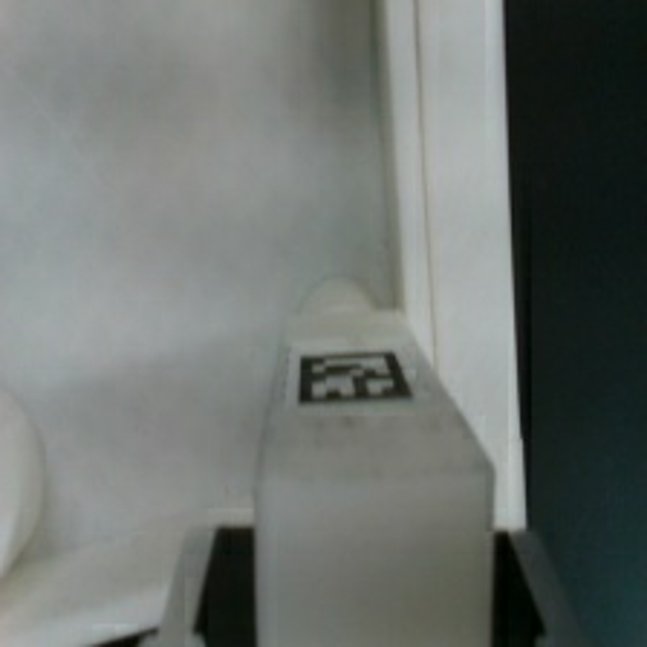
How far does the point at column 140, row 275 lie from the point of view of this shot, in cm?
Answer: It's 14.5 centimeters away.
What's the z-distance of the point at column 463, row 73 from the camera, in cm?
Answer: Approximately 11.3 centimeters.
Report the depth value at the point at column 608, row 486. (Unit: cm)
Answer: That's 15.6 centimeters.
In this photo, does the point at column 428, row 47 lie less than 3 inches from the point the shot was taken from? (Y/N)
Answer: N
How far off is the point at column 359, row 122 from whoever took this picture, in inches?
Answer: It's roughly 5.5 inches from the lens.
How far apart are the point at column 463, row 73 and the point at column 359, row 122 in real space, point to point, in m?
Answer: ~0.036 meters
